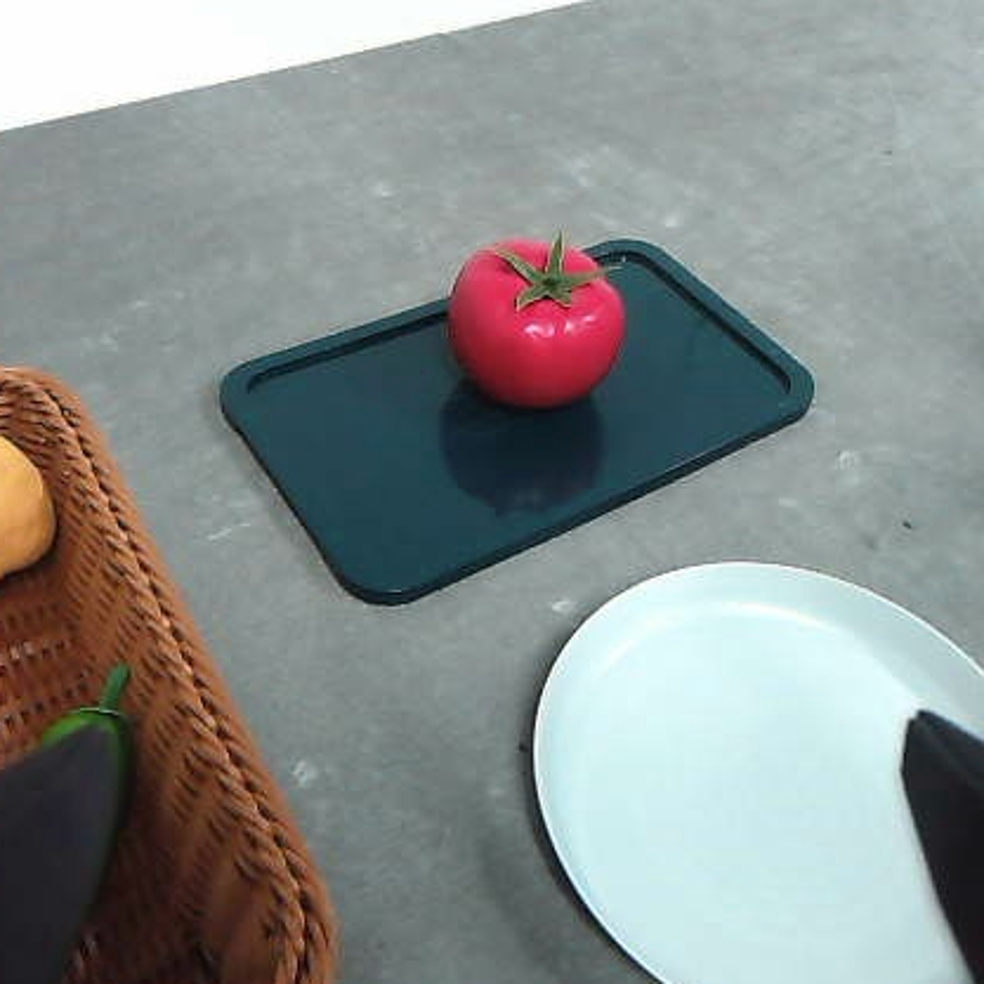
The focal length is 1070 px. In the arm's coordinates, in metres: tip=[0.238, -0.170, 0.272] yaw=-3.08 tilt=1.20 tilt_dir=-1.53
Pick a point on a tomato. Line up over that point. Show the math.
Tomato: pixel (536, 322)
Going straight down, the gripper lands: below the image
Error right in the image ~ 0.018 m
Error up in the image ~ 0.336 m
Image right, in the arm's axes = (cos(yaw), sin(yaw)) = (cos(-3.08), sin(-3.08)) = (-0.998, -0.062)
Image up, in the arm's axes = (-sin(yaw), cos(yaw)) = (0.062, -0.998)
Move = error right * image right + error up * image up = 0.018 * (-0.998, -0.062) + 0.336 * (0.062, -0.998) = (0.003, -0.336) m
Goal = tip + move = (0.238, -0.170) + (0.003, -0.336) = (0.241, -0.506) m
Distance to move = sqrt(0.003**2 + (-0.336)**2) = 0.336 m
Lined up already (within 0.02 m)? 0.336 >= 0.02, so no
